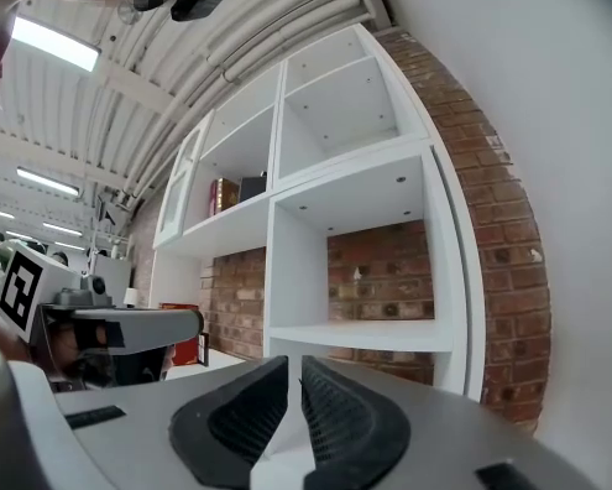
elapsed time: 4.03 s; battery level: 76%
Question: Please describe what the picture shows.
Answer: A wide-angle view from a gripper shows a tall, mostly empty white storage unit standing against brickwork, with a few items to its left and pipes running along the ceiling.

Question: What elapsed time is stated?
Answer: 4.03 seconds

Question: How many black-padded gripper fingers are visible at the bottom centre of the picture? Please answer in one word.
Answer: Two

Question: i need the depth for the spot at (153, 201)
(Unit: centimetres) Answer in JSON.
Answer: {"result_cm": 230.5}

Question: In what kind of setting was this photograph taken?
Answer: It was taken indoors, in a large room with an exposed ceiling and fluorescent lighting.

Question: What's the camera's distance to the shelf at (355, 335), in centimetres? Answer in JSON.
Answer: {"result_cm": 21.6}

